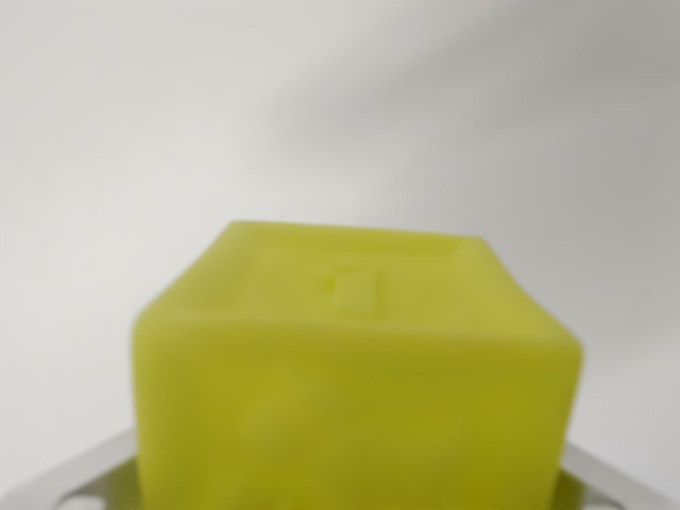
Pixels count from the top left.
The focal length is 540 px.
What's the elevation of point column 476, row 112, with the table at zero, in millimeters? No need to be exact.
Its height is 0 millimetres.
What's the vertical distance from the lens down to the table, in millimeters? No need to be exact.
The camera is at 315 millimetres.
